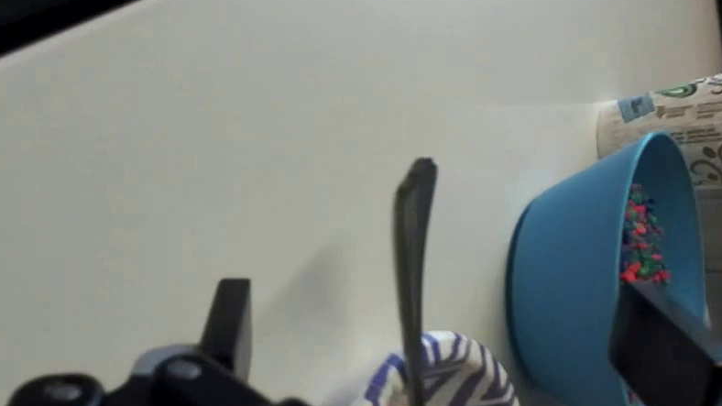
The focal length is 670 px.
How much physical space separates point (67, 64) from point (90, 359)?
7.8cm

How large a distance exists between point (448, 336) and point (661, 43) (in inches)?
19.74

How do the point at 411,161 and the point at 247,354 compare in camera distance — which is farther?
the point at 411,161

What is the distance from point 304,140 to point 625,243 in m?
0.240

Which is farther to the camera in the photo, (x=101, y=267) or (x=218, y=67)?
(x=218, y=67)

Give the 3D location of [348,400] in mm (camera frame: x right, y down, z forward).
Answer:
(-5, 78, 260)

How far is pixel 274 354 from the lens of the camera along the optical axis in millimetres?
228

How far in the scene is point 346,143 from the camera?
0.871ft

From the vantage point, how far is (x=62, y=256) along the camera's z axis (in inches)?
6.61

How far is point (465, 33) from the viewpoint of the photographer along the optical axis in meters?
0.346

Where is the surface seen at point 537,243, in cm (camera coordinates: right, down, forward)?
(9.2, 2.2, 36.2)

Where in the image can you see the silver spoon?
(412,272)

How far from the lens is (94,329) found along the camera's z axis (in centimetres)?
17.4

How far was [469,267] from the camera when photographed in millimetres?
343

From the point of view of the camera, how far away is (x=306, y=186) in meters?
0.245

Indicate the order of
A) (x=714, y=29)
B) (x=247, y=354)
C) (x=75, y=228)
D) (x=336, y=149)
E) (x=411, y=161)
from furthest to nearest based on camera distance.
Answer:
(x=714, y=29)
(x=411, y=161)
(x=336, y=149)
(x=75, y=228)
(x=247, y=354)

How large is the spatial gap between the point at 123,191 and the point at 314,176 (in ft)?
0.270

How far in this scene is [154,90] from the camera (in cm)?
19.3
